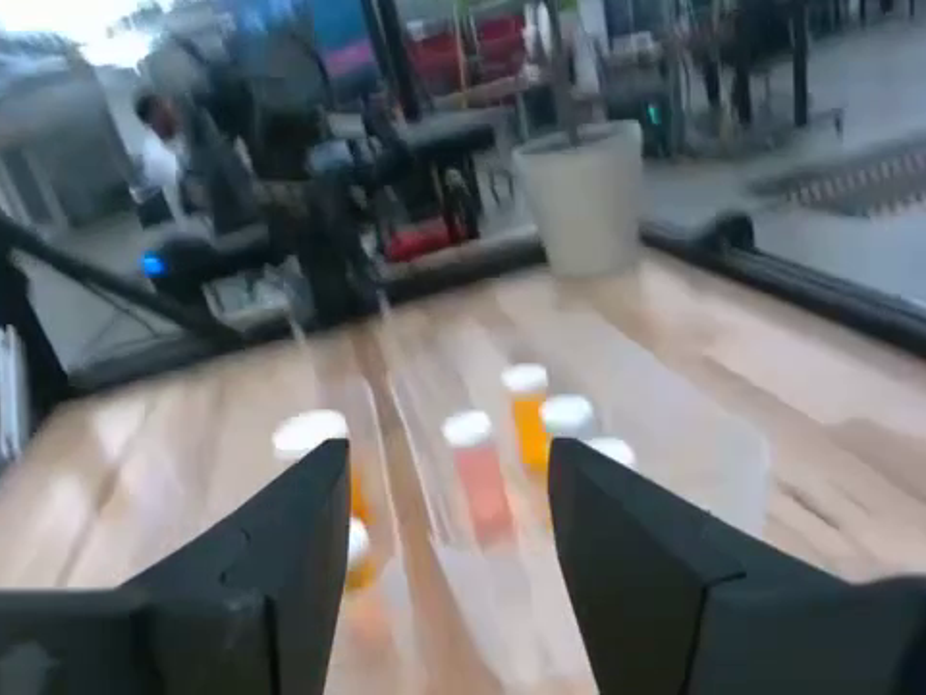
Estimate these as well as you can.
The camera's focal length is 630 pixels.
I need the approach-axis distance from the fingertips to the white cap @ <296, 433>.
[1] 25.4 cm [2] 12.5 cm [3] 51.8 cm
Answer:
[1] 25.4 cm
What lateral correction lines the TCP up with the white cap @ <296, 433>?
[1] 6.4 cm left [2] 6.4 cm right
Answer:
[1] 6.4 cm left
How far ahead of the fingertips is the bottle @ <523, 377>, measured along the gripper's pointing direction?
[1] 52.5 cm [2] 26.4 cm [3] 37.2 cm
Answer:
[2] 26.4 cm
Is the bottle @ <523, 377> sitting left or right of the fingertips?
[1] left [2] right
Answer:
[2] right
